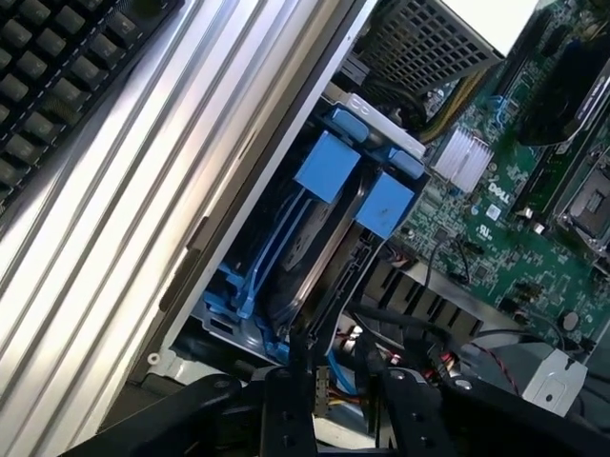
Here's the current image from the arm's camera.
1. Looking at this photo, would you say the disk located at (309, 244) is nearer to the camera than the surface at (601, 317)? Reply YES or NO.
YES.
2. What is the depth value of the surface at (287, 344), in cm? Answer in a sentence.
Along the camera's viewing axis, the surface at (287, 344) is 17.8 centimeters out.
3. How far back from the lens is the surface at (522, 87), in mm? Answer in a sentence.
The surface at (522, 87) sits 339 millimeters from the camera.
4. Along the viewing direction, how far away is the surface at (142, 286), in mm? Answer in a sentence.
The distance between the lens and the surface at (142, 286) is 318 millimeters.
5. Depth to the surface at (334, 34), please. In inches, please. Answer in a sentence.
From where the picture was taken, the surface at (334, 34) is about 5.8 inches away.
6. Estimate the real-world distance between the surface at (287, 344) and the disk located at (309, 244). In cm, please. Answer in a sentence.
The straight-line distance between the surface at (287, 344) and the disk located at (309, 244) is 5.1 centimeters.
